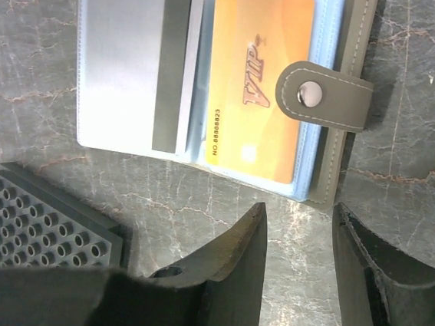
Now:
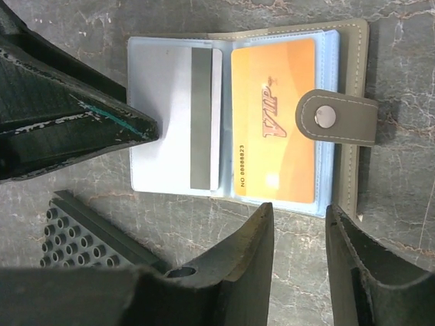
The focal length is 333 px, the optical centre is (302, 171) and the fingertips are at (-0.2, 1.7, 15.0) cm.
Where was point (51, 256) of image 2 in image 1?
[0, 232]
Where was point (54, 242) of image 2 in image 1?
[2, 216]
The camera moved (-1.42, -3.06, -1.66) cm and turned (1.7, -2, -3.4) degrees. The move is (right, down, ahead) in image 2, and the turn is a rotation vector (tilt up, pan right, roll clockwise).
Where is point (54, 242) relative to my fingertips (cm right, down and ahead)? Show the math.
Same point in image 1: (2, 216)
Lens distortion: small
Corrected for the turn = (2, 216) rotated by (-1.7, 2, 3.4) degrees = (19, 207)
Shift in x = 19 - 54 = -35 px
Pixels from centre = 19 - 302 = -283 px
Depth = (focal length * move right - pixels from centre * move ahead) / shift = (333 * (-1.42) - (-283) * (-1.66)) / (-35) = (-472.86 - 469.78) / (-35) = -942.64 / (-35) = 26.9 cm
Right of the camera ≈ -20.4 cm
Down from the camera ≈ 5.8 cm
From the fingertips = (right, down, depth) - fingertips = (-20.4, 5.8, 26.9) - (-0.2, 1.7, 15.0) = (-20.2, 4.1, 11.9) cm
Between the fingers? no
